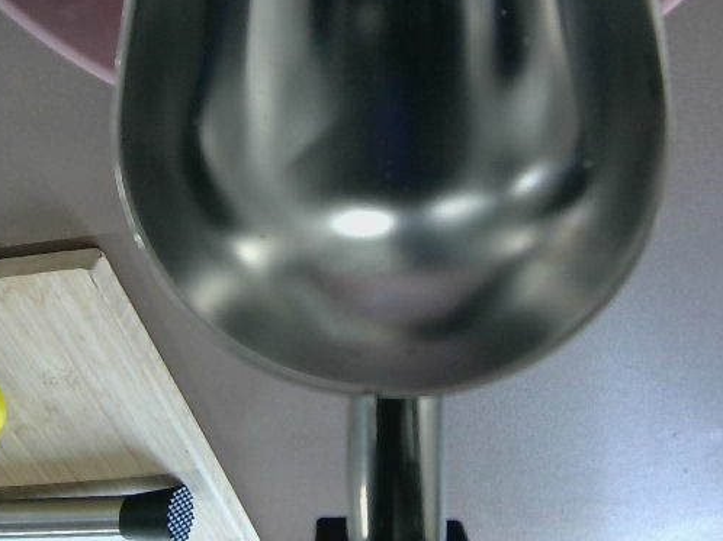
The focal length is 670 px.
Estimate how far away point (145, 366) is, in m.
0.352
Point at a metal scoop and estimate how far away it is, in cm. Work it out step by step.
Pixel: (388, 134)
Edges: (121, 192), (658, 192)
Apparent size = 658 - 121 = 537 px
Actual size ≈ 11.0 cm
Distance from the camera = focal length · actual size / apparent size = 670 · 11.0 / 537 = 13.7 cm
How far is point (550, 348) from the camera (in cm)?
13.7
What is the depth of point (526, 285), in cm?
13.1
